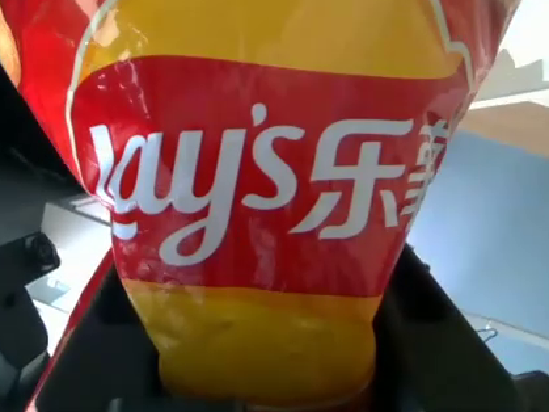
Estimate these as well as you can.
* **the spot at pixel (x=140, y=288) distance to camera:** 0.067m
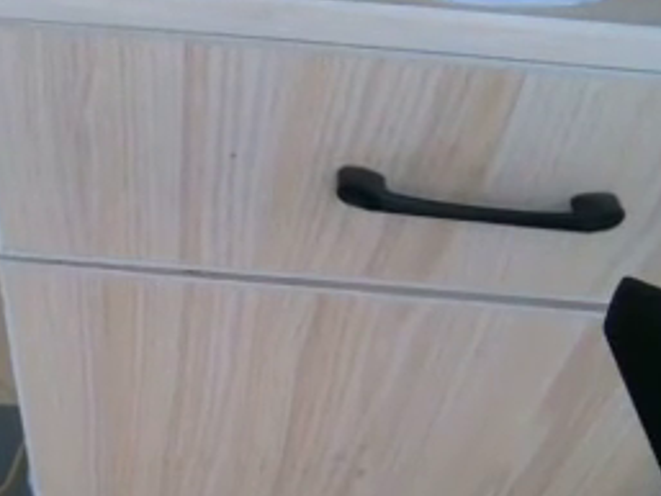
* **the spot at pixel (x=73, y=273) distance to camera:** 0.415m
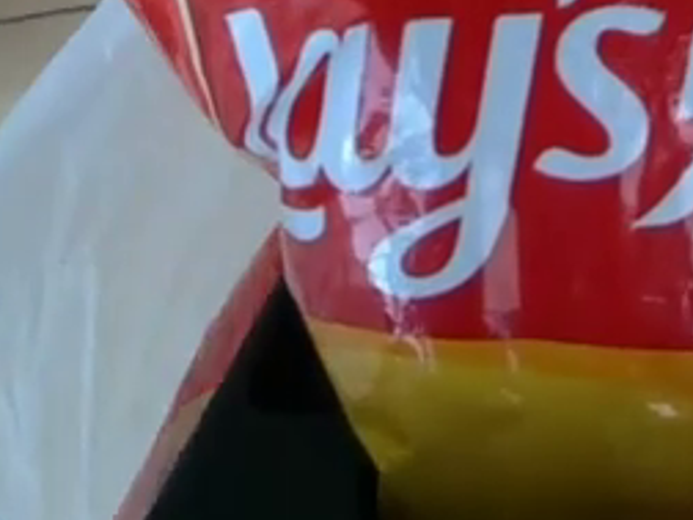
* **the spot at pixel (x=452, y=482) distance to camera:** 0.073m
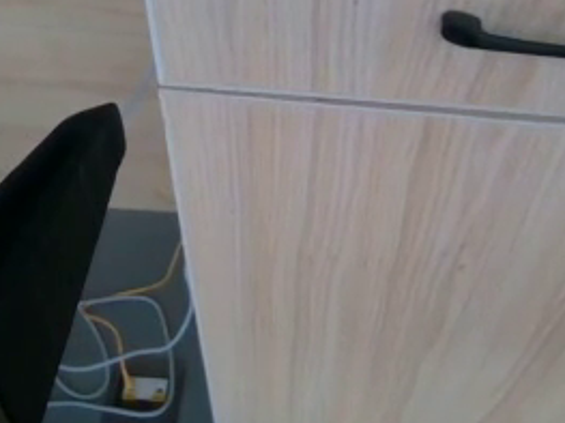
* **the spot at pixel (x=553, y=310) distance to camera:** 0.603m
